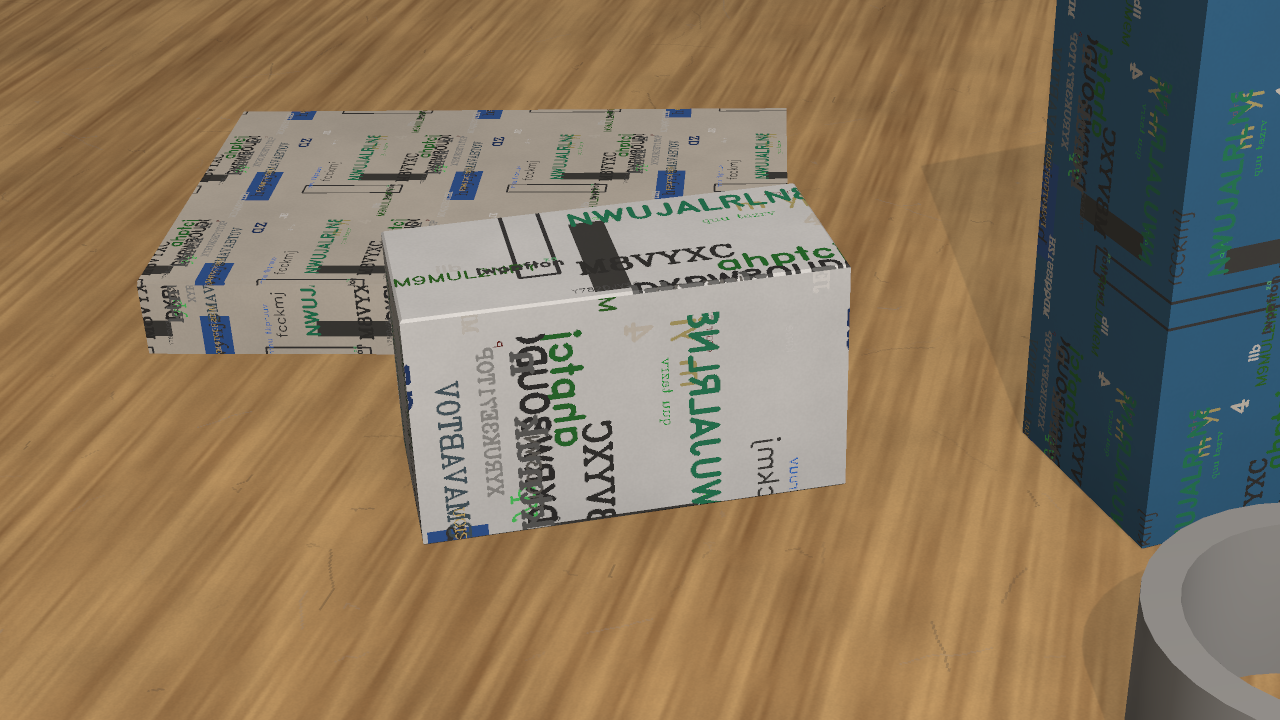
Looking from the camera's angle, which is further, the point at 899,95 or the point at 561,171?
the point at 899,95

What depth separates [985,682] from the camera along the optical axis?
19.77 inches

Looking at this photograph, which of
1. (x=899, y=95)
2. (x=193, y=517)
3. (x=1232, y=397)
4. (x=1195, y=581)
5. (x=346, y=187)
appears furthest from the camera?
(x=899, y=95)

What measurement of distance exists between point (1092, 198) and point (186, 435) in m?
0.298

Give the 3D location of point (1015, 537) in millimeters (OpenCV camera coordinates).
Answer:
(110, 52, 559)

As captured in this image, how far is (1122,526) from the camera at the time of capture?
21.99 inches

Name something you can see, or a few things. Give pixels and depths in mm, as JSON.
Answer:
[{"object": "box", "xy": [618, 359], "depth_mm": 547}]

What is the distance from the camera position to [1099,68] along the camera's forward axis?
1.712 feet

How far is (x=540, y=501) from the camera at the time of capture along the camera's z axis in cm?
56.5

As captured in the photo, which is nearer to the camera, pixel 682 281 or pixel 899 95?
pixel 682 281

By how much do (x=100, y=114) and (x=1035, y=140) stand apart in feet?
1.377

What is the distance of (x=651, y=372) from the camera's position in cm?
55.1

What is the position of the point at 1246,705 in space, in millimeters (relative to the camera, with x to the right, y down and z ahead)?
(133, 76, 419)

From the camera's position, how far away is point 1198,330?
1.701ft

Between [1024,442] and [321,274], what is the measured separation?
0.245 metres

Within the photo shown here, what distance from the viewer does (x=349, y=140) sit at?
76.1 centimetres

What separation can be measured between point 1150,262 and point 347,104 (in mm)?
456

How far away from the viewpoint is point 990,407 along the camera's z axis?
622 millimetres
